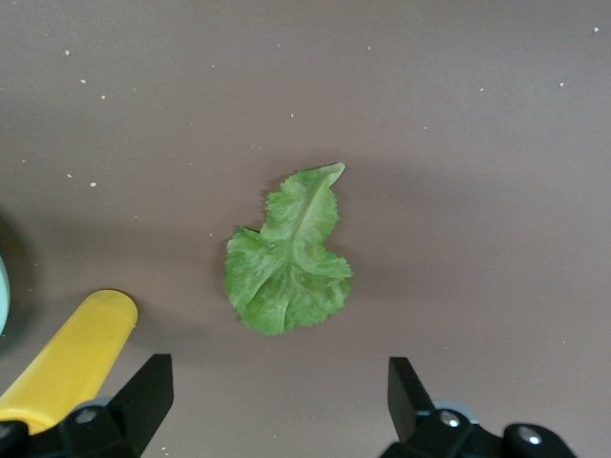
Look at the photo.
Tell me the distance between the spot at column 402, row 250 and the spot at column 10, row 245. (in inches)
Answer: Approximately 13.3 in.
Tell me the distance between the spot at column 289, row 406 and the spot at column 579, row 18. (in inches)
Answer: Approximately 17.3 in.
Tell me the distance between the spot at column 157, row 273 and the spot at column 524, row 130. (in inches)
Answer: Approximately 13.6 in.
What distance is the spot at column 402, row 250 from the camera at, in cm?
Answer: Around 34.5 cm.
